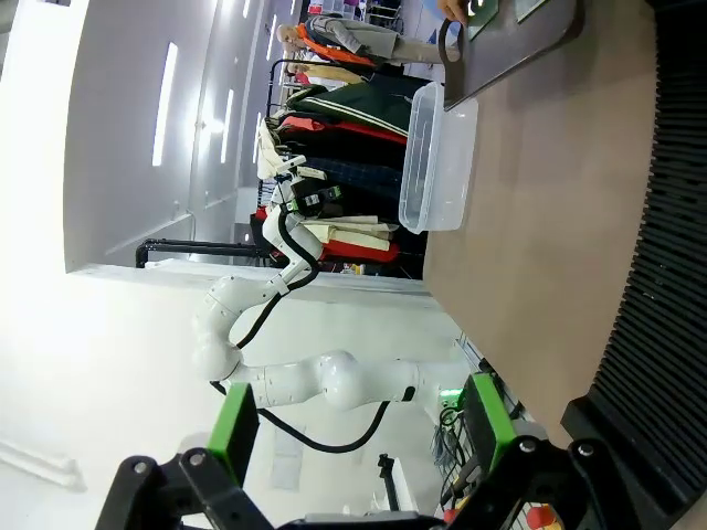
Nearer to camera: the surface at 573,151, or the surface at 373,349?
1) the surface at 373,349
2) the surface at 573,151
Answer: 2
What's the distance to the tub @ 436,161 from the camera position?
1) 1.3 feet
2) 0.7 feet
3) 2.5 feet
Answer: 3
Say which is more distant from the camera: the surface at 322,467 or the surface at 161,152.
1) the surface at 322,467
2) the surface at 161,152
Answer: 2
How far does the camera sit from the surface at 240,228?
1) 96.2 feet
2) 20.9 feet
3) 44.8 feet
Answer: 2
What's the range from the camera to the surface at 580,91?
1) 11.8 feet
2) 1.4 feet
3) 5.8 feet
4) 2.8 feet
Answer: 2
what is distance of the surface at 430,101 to the camera
1) 1.9 feet
2) 2.8 feet
3) 4.2 feet
4) 6.3 feet
Answer: 2
